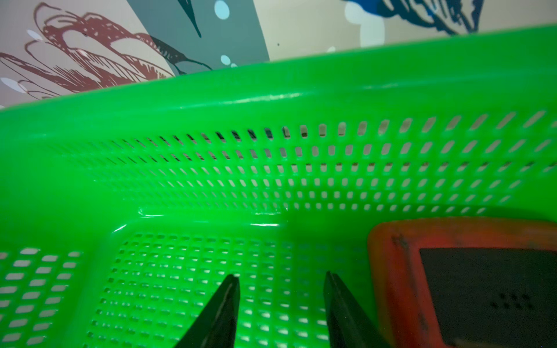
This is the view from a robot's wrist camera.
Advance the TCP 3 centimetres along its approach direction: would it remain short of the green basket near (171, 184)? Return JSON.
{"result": true}
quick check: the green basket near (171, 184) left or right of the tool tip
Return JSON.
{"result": "left"}
